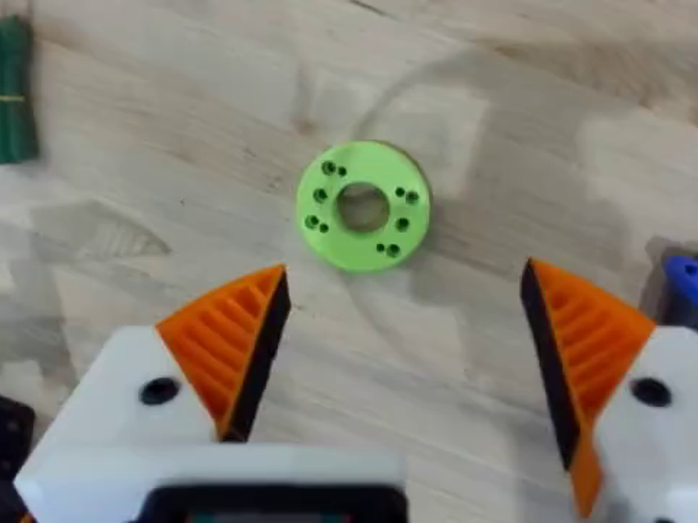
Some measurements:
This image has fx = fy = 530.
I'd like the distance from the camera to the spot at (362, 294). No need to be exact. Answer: It's roughly 39 cm from the lens.
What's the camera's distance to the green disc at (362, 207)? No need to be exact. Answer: 36 cm.
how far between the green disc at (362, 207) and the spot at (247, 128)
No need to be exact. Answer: They're about 9 cm apart.
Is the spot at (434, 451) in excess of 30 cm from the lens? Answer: yes
